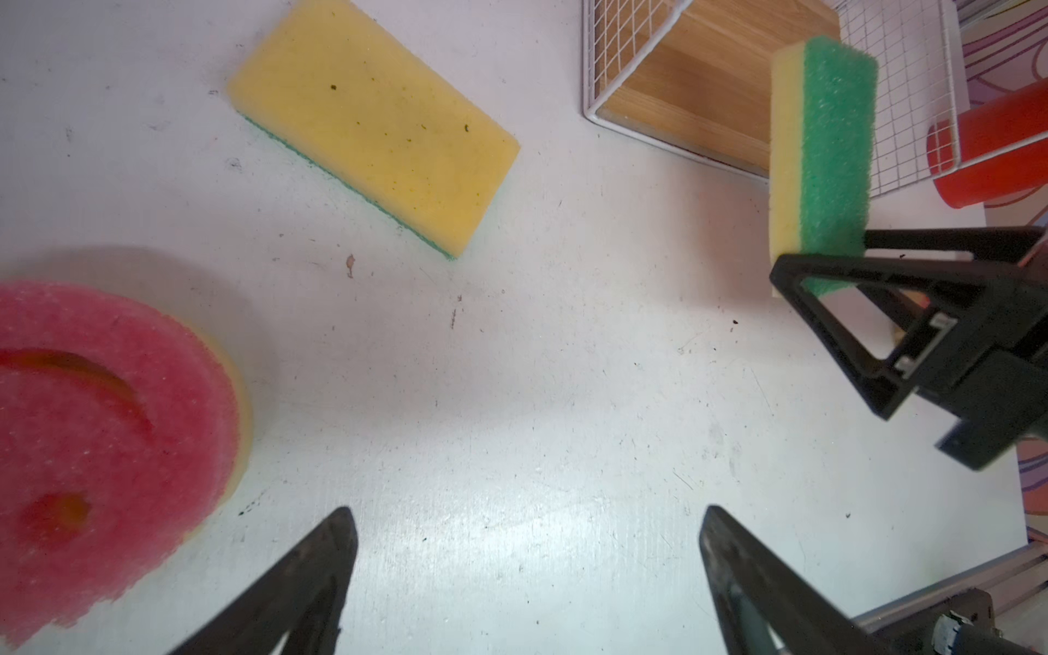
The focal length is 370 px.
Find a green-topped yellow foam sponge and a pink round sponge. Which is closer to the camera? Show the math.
Green-topped yellow foam sponge: pixel (824, 76), depth ≈ 19.2 cm
Pink round sponge: pixel (125, 412), depth ≈ 11.7 cm
Depths: 11.7 < 19.2
Closer: pink round sponge
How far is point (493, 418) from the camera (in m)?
0.200
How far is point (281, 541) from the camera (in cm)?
15.8
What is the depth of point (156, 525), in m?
0.117
